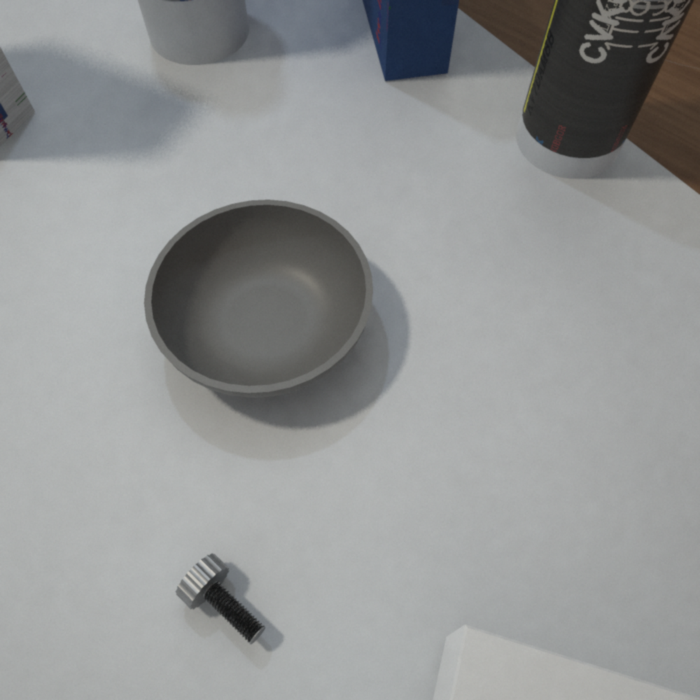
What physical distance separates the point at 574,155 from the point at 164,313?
0.214 metres

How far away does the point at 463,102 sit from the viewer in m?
0.373

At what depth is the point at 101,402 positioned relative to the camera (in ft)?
0.948

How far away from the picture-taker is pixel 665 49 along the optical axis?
28.6cm

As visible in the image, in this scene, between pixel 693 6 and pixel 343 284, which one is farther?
pixel 693 6

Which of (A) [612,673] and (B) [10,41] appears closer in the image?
(A) [612,673]

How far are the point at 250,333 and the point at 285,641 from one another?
12.9 cm

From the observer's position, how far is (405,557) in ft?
0.848

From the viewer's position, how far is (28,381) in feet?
0.963

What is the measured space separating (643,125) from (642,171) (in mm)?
37

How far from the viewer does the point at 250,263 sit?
31.5cm

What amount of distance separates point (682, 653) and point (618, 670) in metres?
0.025

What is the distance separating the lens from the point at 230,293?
31.0cm

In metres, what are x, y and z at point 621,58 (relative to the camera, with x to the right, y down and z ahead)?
(0.115, -0.123, 0.282)

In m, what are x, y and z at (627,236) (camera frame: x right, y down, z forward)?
(0.137, -0.056, 0.330)

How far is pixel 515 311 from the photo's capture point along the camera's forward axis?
1.017 ft

